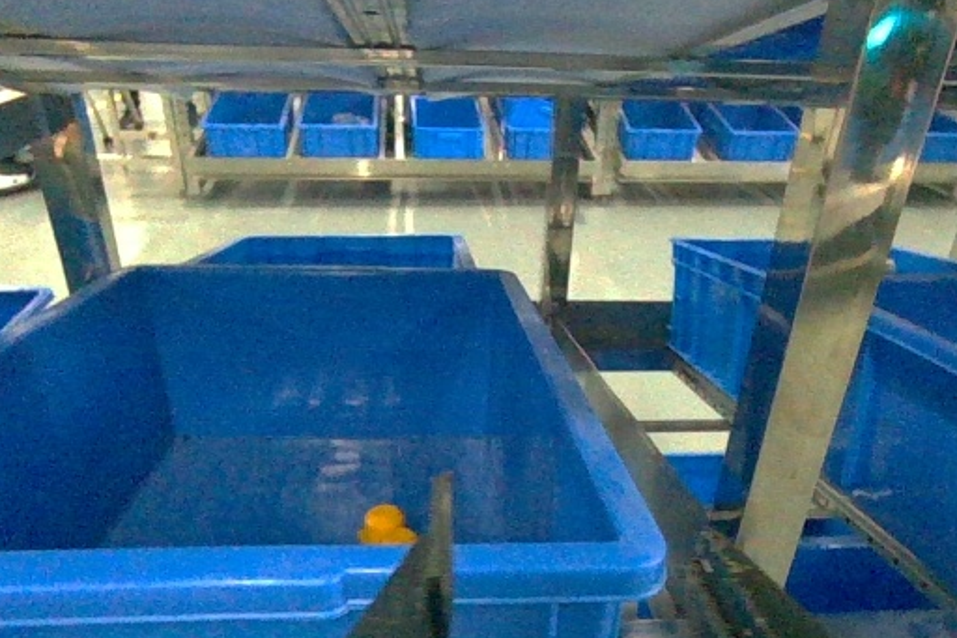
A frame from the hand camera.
> Is the target, the yellow block @ (384, 524), left or right of where the fingers are? Answer in JSON.
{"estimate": "left"}
> Which way should the end effector shift to line up with the post @ (828, 304), left or right? Answer in JSON.
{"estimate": "right"}
> How much further along its pointing direction must the tool tip go to reach the level of the yellow block @ (384, 524), in millimeters? Answer in JSON.
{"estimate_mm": 302}
> Would a 500 millimeters advance of the TCP along its approach vector fall short of the post @ (828, 304)? Answer in JSON.
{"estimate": false}
